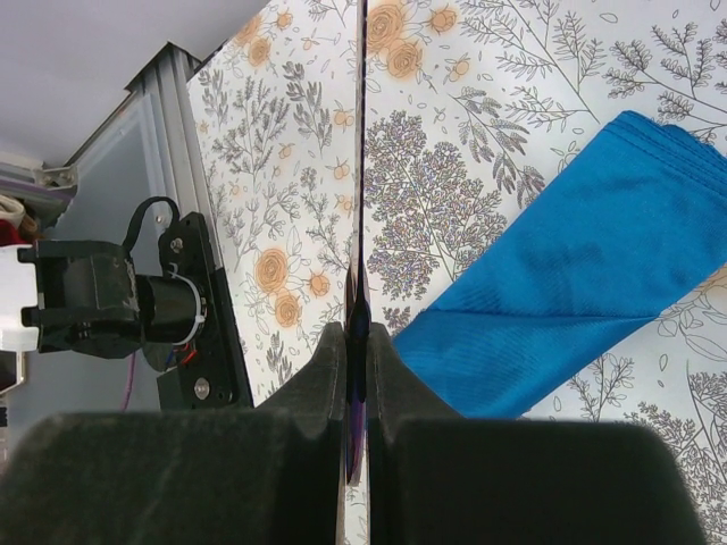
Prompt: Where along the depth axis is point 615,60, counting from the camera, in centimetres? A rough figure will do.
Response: Approx. 26 centimetres.

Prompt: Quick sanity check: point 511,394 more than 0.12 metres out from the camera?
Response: Yes.

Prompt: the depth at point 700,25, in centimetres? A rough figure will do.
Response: Approx. 24 centimetres.

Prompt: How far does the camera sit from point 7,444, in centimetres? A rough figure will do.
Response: Approx. 65 centimetres.

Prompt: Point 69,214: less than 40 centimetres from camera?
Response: No.

